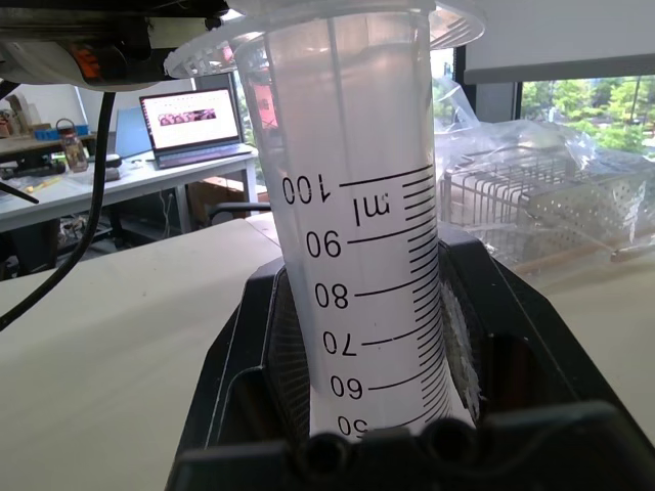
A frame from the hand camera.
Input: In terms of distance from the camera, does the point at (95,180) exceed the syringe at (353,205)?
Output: Yes
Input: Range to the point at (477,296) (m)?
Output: About 0.065 metres
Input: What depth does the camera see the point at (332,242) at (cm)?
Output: About 7.1 centimetres
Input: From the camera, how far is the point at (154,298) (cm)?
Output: About 38.9 centimetres
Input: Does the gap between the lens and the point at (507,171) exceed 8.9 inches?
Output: Yes
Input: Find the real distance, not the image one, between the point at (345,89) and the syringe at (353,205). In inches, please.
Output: About 0.7 inches
